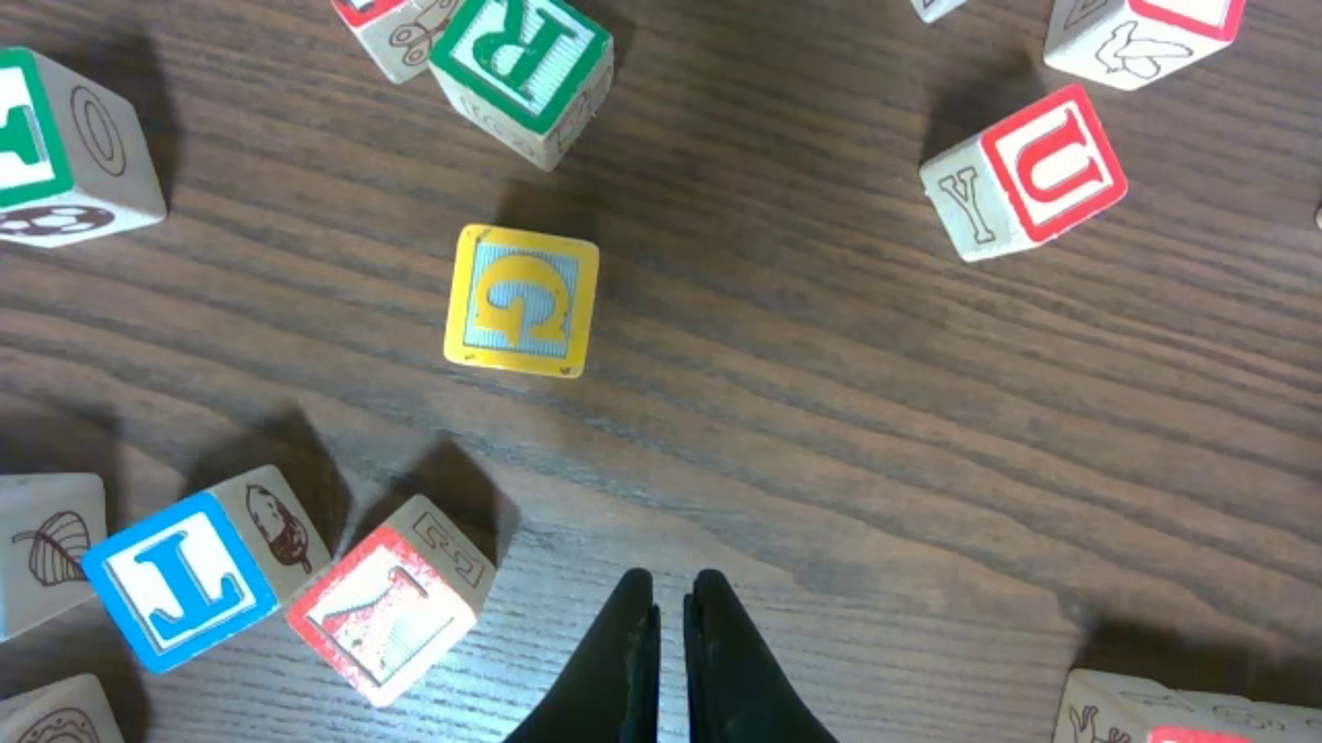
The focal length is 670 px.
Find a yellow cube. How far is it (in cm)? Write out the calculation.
Location: (525, 271)
Endpoints: (453, 291), (592, 311)
Size in pixels = √((592 − 453)² + (311 − 291)²) = 140 px
True size ≈ 3.0 cm
Depth = focal length × true size ÷ size in pixels = 670 × 3.0 ÷ 140 = 14.4 cm
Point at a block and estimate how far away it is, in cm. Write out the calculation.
Location: (79, 188)
Endpoints: (82, 79), (82, 238)
Size in pixels = 238 − 79 = 159 px
True size ≈ 3.5 cm
Depth = focal length × true size ÷ size in pixels = 670 × 3.5 ÷ 159 = 14.7 cm
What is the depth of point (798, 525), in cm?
18.5
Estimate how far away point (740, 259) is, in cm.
18.0
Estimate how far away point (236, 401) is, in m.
0.167
